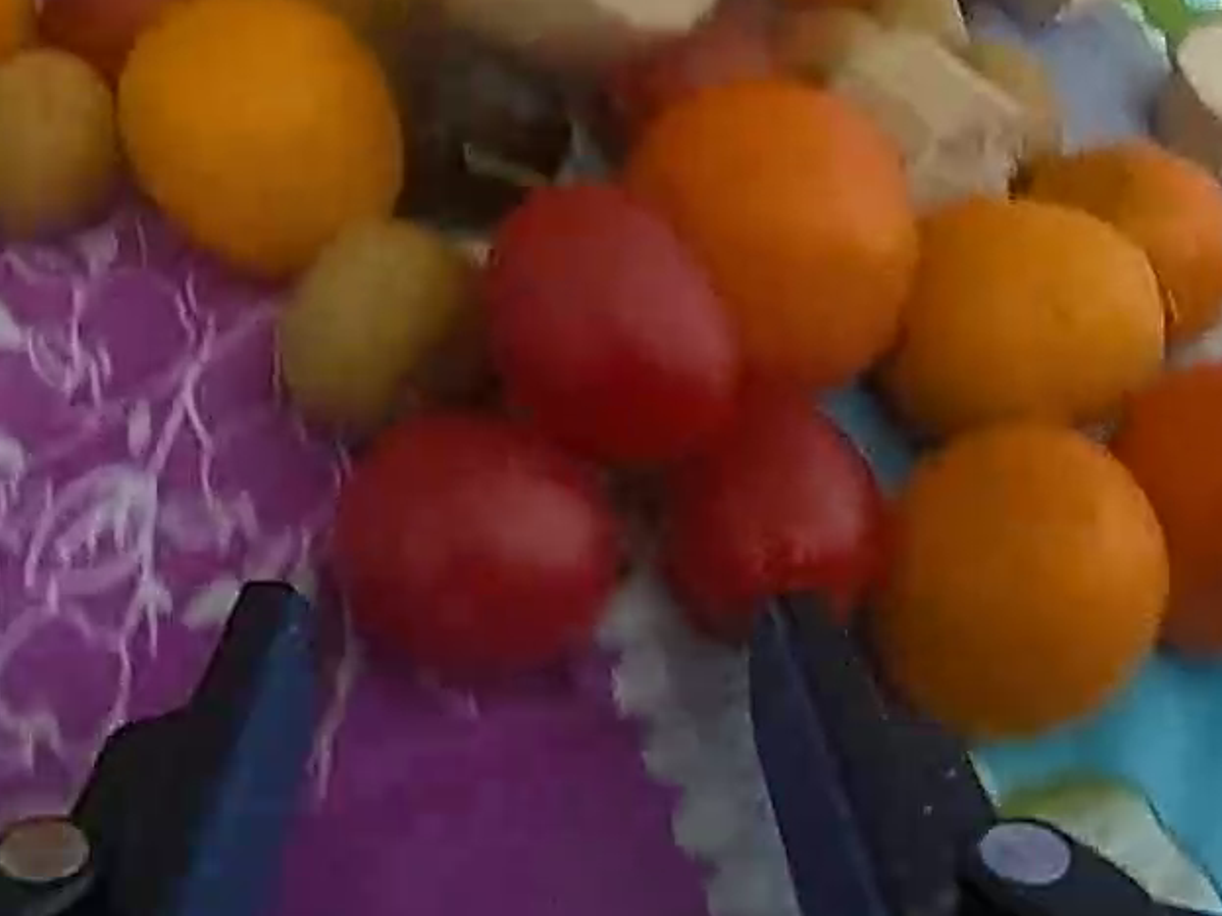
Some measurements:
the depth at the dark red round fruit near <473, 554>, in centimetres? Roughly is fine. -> 12 centimetres
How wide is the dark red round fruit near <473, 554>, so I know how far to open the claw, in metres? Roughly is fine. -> 0.03 metres
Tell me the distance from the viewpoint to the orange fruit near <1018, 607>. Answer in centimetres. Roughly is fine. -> 12 centimetres
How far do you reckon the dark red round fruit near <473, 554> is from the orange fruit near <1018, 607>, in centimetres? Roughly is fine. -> 6 centimetres
